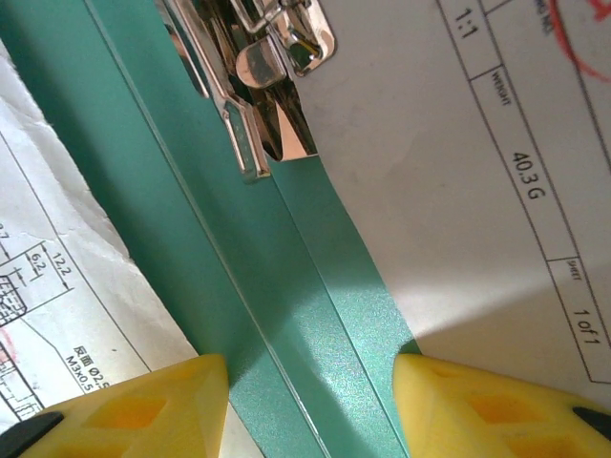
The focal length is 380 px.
How far back from the lens is pixel (470, 427)? Give it in inches. Leave out the unit.
Answer:
2.3
camera to pixel (539, 267) distance pls
Give it in inches. Leave out the unit.
Answer:
2.4
Work out how far pixel (462, 360) is from the camera's viewpoint. Give it in inches. Leave out the unit.
Answer:
3.0
